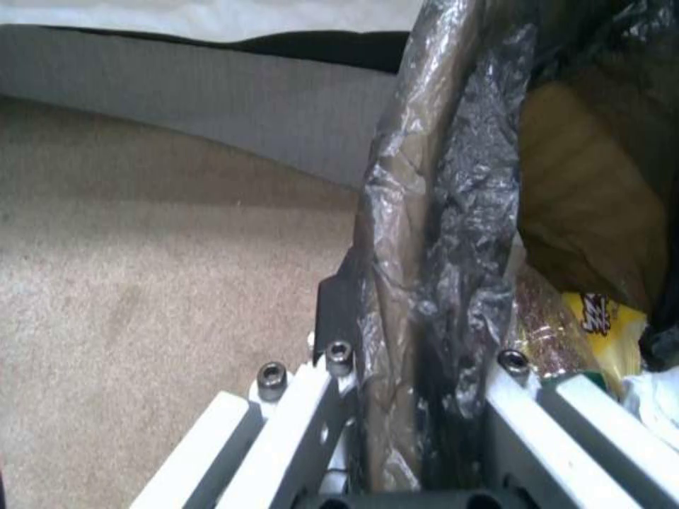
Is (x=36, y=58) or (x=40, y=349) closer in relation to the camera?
(x=40, y=349)

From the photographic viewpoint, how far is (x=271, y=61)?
1.531 ft

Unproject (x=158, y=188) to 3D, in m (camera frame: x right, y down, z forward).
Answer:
(-0.287, -0.084, 0.546)

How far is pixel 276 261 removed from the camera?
524mm

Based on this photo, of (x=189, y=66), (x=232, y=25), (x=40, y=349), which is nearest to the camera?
(x=232, y=25)

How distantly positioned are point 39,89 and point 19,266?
24.1 centimetres

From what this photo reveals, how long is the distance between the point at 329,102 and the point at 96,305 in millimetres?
375

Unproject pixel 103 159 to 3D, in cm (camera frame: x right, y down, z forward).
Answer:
(-37.9, -12.1, 55.1)

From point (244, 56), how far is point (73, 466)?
426 mm

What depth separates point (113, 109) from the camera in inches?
22.58

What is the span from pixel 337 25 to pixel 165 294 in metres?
0.35

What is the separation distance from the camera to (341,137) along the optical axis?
0.52 meters

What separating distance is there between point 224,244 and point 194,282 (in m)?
0.06

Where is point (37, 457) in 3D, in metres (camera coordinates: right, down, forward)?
(-0.329, 0.163, 0.374)

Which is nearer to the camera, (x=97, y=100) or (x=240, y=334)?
(x=240, y=334)

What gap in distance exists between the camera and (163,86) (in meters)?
0.54

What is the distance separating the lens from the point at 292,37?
43.3 cm

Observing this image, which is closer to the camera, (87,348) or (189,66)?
(87,348)

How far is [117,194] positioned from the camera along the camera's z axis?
0.53 metres

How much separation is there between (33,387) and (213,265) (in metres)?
0.23

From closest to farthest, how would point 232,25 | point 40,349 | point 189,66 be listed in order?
point 232,25 → point 40,349 → point 189,66

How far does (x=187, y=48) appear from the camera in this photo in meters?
0.49

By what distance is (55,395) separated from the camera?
0.40 meters
